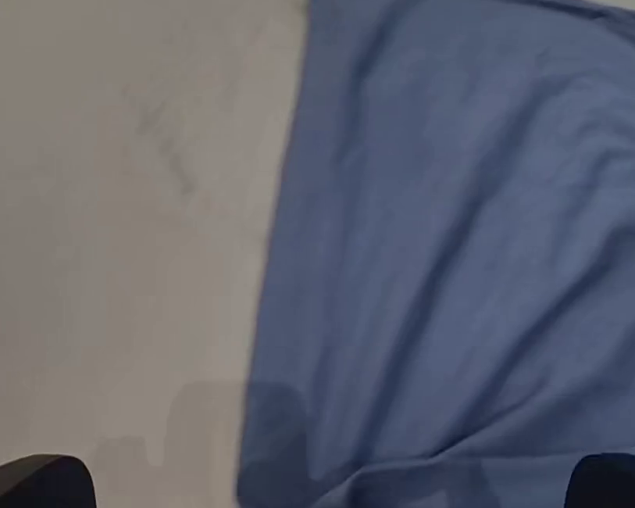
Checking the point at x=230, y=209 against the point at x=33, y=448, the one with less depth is the point at x=33, y=448.
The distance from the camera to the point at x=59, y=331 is 17.9 centimetres.
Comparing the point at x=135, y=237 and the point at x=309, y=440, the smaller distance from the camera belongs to the point at x=309, y=440.
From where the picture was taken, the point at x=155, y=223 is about 21.2 centimetres away.
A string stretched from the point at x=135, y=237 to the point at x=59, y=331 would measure 5.9 centimetres.
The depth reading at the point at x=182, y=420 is 16.1 centimetres.
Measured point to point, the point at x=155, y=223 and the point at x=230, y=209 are 3.8 centimetres apart.
